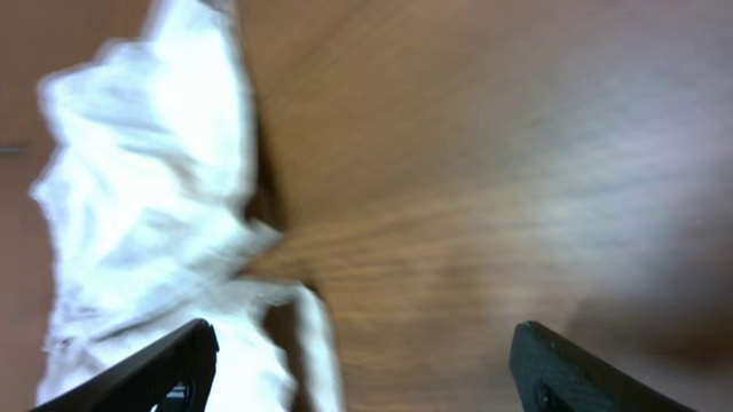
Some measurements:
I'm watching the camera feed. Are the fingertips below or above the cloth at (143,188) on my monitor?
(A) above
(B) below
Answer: B
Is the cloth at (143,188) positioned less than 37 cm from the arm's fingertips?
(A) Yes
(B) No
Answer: A
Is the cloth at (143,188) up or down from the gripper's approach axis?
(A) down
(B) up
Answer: A
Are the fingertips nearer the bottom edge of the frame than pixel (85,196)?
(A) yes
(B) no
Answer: A
